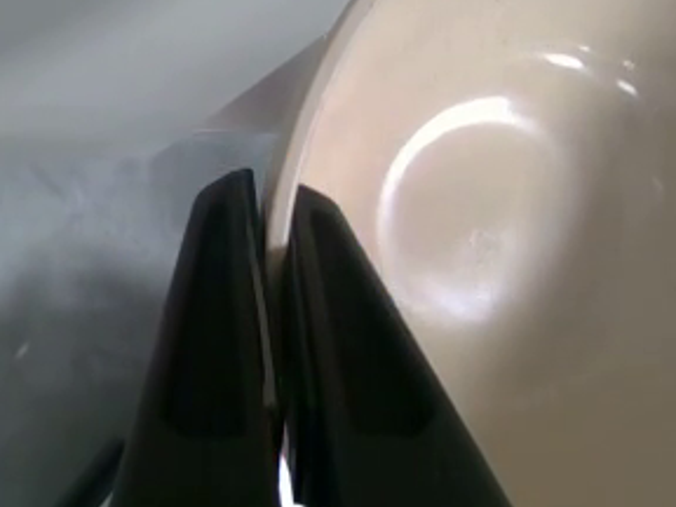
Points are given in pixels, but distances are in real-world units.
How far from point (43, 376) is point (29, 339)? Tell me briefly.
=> Straight-line distance, point (29, 339) to point (43, 376): 1.5 in.
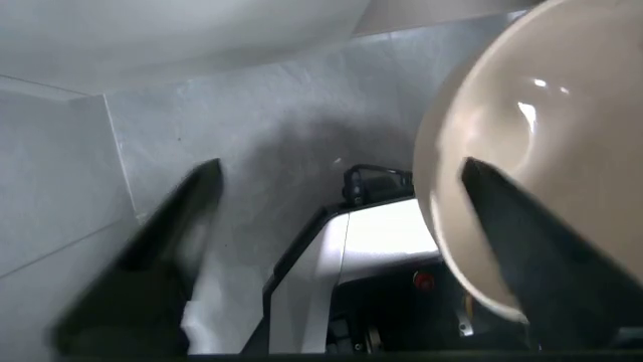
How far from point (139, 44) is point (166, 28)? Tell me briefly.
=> Straight-line distance, point (166, 28) to point (139, 44): 1.8 in.
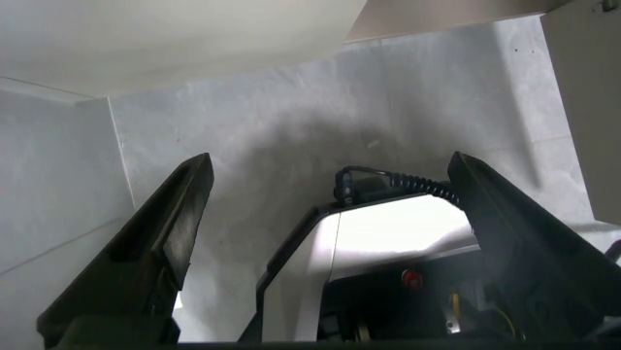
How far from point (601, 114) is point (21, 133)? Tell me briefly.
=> Straight-line distance, point (21, 133) to point (601, 114): 33.3 in.
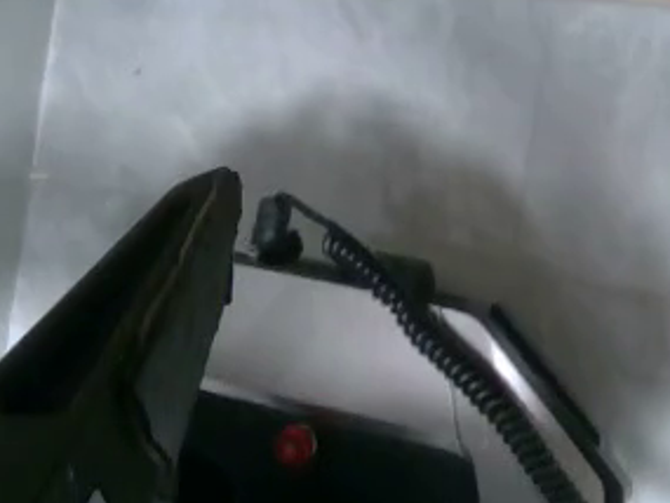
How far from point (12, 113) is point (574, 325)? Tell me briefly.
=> Straight-line distance, point (574, 325) to point (12, 113): 25.1 in.
